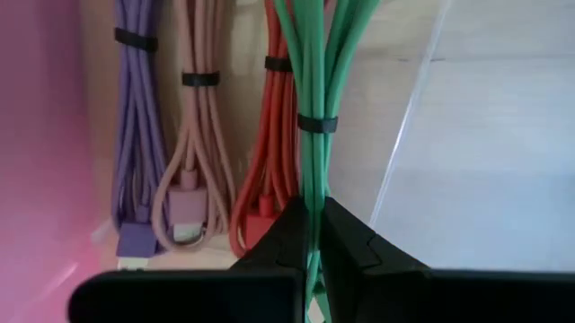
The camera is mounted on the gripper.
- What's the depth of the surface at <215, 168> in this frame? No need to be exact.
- Looks like 5 inches.
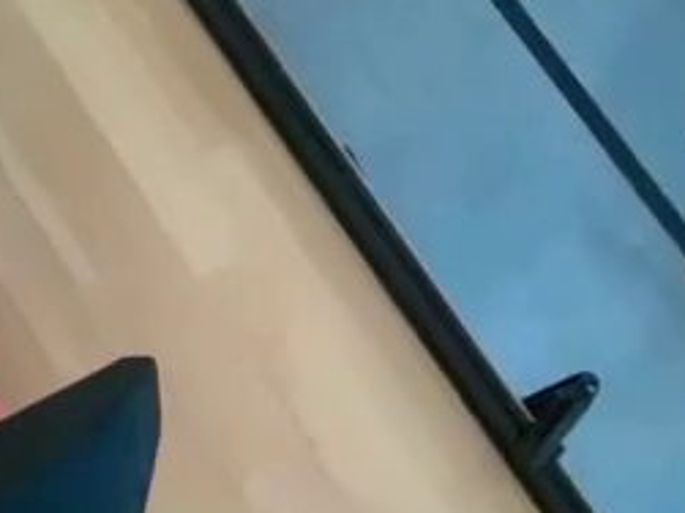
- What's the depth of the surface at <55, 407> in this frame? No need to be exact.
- Looks like 4 inches.
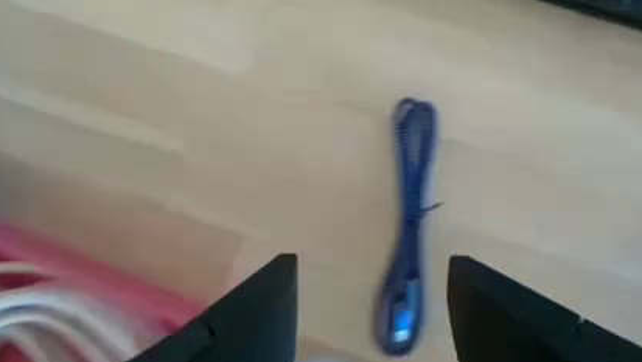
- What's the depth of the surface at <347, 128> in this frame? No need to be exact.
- Looks like 12 inches.
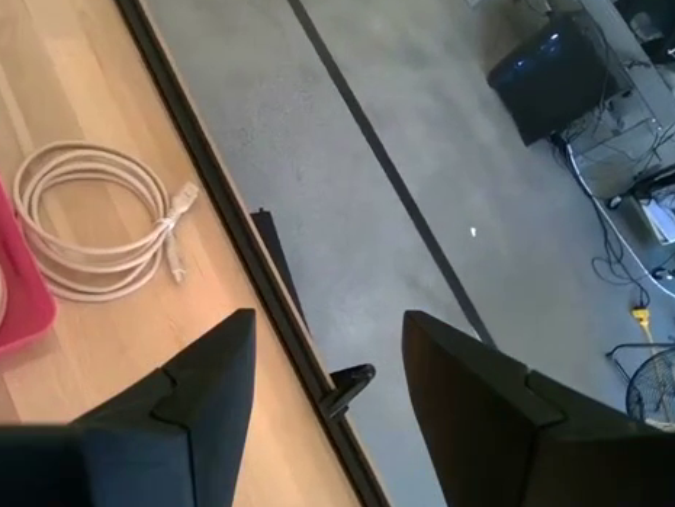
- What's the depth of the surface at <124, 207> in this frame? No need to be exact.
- Looks like 18 inches.
